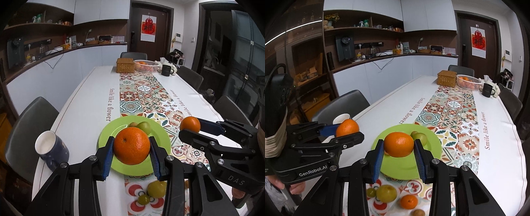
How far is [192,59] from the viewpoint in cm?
152.8

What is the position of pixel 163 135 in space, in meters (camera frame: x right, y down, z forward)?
(0.107, 0.075, 0.321)

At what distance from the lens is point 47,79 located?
29.60 inches

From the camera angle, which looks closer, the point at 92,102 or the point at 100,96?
the point at 92,102

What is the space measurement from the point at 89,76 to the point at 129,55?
71.1cm

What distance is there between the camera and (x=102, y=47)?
1.522 metres

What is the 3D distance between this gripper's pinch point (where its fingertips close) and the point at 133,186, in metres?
0.169

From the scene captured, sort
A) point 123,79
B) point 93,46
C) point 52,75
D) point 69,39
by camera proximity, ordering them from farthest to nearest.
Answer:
point 93,46
point 69,39
point 52,75
point 123,79

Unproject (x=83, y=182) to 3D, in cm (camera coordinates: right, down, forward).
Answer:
(-3.1, 4.5, 5.0)

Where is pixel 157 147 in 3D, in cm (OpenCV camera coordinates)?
(2.6, 3.4, 9.4)

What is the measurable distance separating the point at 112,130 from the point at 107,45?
177.6 cm

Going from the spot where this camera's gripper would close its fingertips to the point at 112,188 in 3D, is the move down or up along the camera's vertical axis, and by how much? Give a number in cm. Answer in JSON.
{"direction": "down", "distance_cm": 15.4}

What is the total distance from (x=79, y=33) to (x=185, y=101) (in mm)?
2299

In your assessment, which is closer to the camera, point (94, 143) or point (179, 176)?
point (179, 176)

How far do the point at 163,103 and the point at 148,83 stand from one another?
0.254 metres

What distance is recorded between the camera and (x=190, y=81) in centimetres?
78.5

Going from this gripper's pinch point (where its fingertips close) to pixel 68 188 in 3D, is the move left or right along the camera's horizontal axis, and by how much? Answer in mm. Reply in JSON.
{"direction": "left", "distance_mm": 44}

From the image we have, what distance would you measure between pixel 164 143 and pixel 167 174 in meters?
0.251

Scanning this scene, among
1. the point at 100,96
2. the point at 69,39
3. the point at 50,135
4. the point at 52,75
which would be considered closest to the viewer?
the point at 50,135

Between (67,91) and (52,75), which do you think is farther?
(67,91)

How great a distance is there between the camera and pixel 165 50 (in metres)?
1.968

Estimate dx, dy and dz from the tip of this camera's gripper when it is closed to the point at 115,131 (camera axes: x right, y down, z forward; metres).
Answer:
(-0.054, 0.027, 0.203)

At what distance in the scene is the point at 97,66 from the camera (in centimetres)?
102.0

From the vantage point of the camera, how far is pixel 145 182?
0.710 feet

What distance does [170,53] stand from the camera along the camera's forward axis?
1899 mm

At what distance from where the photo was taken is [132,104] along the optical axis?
0.482 m

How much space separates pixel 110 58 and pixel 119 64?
3.685 ft
